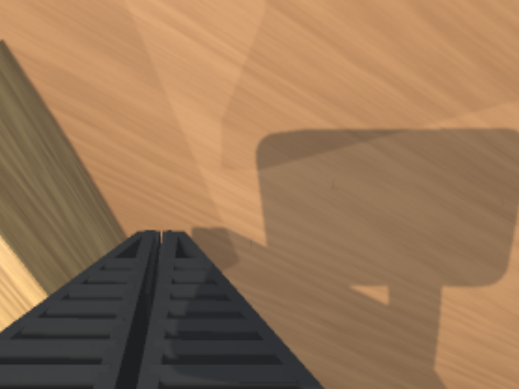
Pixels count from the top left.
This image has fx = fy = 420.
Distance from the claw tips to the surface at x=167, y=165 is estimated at 4 centimetres.
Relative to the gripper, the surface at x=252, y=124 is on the right.
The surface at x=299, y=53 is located 7 centimetres from the end effector's fingertips.
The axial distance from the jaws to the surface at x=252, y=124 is 3 centimetres.
